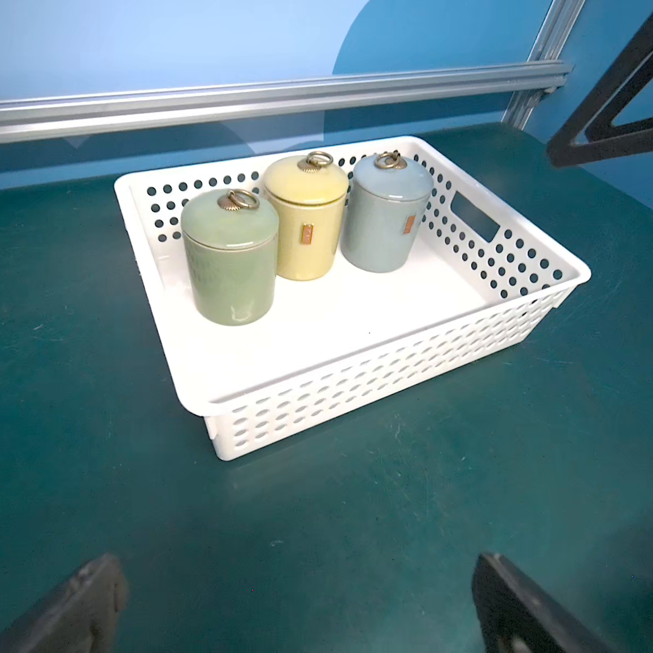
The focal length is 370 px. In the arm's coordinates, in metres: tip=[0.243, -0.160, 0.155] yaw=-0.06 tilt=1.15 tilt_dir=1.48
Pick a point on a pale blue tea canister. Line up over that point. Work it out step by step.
Pale blue tea canister: pixel (391, 182)
Going straight down, the gripper lands at: (279, 622)
Gap right in the image ~ 0.091 m
Gap up in the image ~ 0.311 m
Image right, in the arm's axes = (cos(yaw), sin(yaw)) = (cos(-0.06), sin(-0.06)) = (0.998, -0.060)
Image up, in the arm's axes = (-sin(yaw), cos(yaw)) = (0.060, 0.998)
Move = gap right * image right + gap up * image up = 0.091 * (0.998, -0.060) + 0.311 * (0.060, 0.998) = (0.109, 0.305) m
Goal = tip + move = (0.243, -0.160) + (0.109, 0.305) = (0.352, 0.145) m
Length of the move = sqrt(0.109**2 + 0.305**2) = 0.324 m
Lined up before the move (within 0.02 m)? 0.324 >= 0.02, so no
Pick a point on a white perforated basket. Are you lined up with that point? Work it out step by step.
White perforated basket: pixel (358, 334)
Going straight down, the gripper lands at: (279, 622)
Gap right in the image ~ 0.065 m
Gap up in the image ~ 0.204 m
Image right, in the arm's axes = (cos(yaw), sin(yaw)) = (cos(-0.06), sin(-0.06)) = (0.998, -0.060)
Image up, in the arm's axes = (-sin(yaw), cos(yaw)) = (0.060, 0.998)
Move = gap right * image right + gap up * image up = 0.065 * (0.998, -0.060) + 0.204 * (0.060, 0.998) = (0.077, 0.200) m
Goal = tip + move = (0.243, -0.160) + (0.077, 0.200) = (0.320, 0.040) m
Length of the move = sqrt(0.077**2 + 0.200**2) = 0.214 m
Lined up (within 0.02 m)? 0.214 >= 0.02, so no
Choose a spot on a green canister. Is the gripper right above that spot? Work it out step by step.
Green canister: pixel (228, 219)
Going straight down, the gripper lands at: (279, 622)
Gap right in the image ~ -0.051 m
Gap up in the image ~ 0.230 m
Image right, in the arm's axes = (cos(yaw), sin(yaw)) = (cos(-0.06), sin(-0.06)) = (0.998, -0.060)
Image up, in the arm's axes = (-sin(yaw), cos(yaw)) = (0.060, 0.998)
Move = gap right * image right + gap up * image up = -0.051 * (0.998, -0.060) + 0.230 * (0.060, 0.998) = (-0.037, 0.233) m
Goal = tip + move = (0.243, -0.160) + (-0.037, 0.233) = (0.206, 0.073) m
Length of the move = sqrt((-0.037)**2 + 0.233**2) = 0.236 m
Lined up (within 0.02 m)? 0.236 >= 0.02, so no
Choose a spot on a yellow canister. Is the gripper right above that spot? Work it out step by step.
Yellow canister: pixel (304, 182)
Going straight down, the gripper lands at: (279, 622)
Gap right in the image ~ 0.008 m
Gap up in the image ~ 0.289 m
Image right, in the arm's axes = (cos(yaw), sin(yaw)) = (cos(-0.06), sin(-0.06)) = (0.998, -0.060)
Image up, in the arm's axes = (-sin(yaw), cos(yaw)) = (0.060, 0.998)
Move = gap right * image right + gap up * image up = 0.008 * (0.998, -0.060) + 0.289 * (0.060, 0.998) = (0.025, 0.288) m
Goal = tip + move = (0.243, -0.160) + (0.025, 0.288) = (0.268, 0.128) m
Length of the move = sqrt(0.025**2 + 0.288**2) = 0.289 m
Lined up (within 0.02 m)? 0.289 >= 0.02, so no
